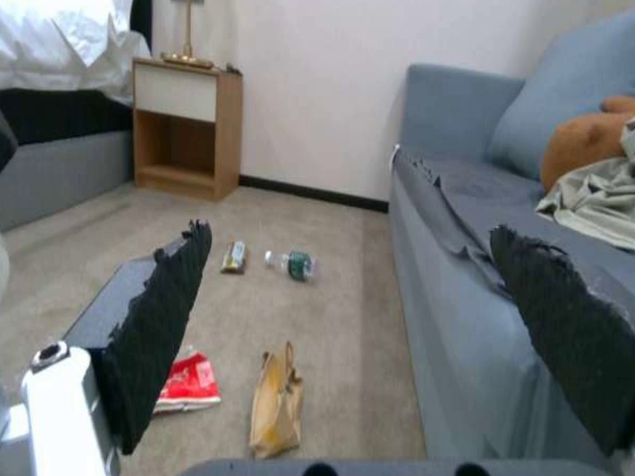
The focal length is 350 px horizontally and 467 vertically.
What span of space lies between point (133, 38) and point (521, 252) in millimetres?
1975

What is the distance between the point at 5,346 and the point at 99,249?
412 mm

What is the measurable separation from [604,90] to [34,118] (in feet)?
5.751

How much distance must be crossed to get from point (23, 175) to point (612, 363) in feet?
4.760

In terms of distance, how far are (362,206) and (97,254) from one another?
48.54 inches

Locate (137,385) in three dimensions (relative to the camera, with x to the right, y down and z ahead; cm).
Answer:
(-4.0, 2.4, 7.6)

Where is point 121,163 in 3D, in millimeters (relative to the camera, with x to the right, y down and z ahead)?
(-908, -260, 1594)

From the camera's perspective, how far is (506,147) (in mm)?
1310

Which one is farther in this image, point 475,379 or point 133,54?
point 133,54

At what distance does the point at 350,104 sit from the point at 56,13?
3.969 ft

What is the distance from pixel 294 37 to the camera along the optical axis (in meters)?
1.742

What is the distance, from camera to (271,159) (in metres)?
1.877

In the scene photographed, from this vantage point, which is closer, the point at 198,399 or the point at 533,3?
the point at 198,399

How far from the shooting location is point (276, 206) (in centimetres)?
167.7

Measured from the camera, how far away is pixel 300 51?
5.746 feet

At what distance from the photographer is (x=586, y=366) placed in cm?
8.3

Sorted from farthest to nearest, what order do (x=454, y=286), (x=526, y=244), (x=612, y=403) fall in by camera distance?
1. (x=454, y=286)
2. (x=526, y=244)
3. (x=612, y=403)

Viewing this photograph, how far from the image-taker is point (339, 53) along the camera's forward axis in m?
1.728

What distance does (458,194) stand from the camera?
74.2 cm

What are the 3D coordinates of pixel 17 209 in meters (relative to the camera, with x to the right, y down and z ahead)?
(-0.949, -0.069, 1.096)

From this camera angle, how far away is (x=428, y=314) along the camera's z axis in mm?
663

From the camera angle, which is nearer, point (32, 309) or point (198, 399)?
point (198, 399)

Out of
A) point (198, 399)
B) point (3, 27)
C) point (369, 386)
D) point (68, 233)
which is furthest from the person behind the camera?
point (68, 233)
